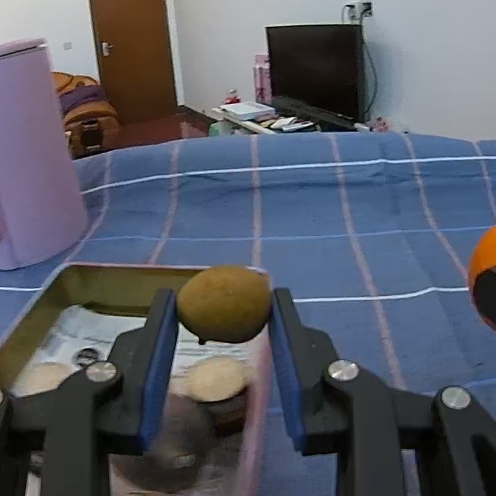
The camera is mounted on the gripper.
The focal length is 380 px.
- What's the yellow-green fruit at x=224, y=304's width in mm?
- About 28 mm across.
- Which one is farther, camera-wise: the blue cloth at x=372, y=223 or the yellow-green fruit at x=224, y=304?
- The blue cloth is more distant.
- Estimate the distance between the camera and the pink kettle. [mm]
- Approximately 304 mm.
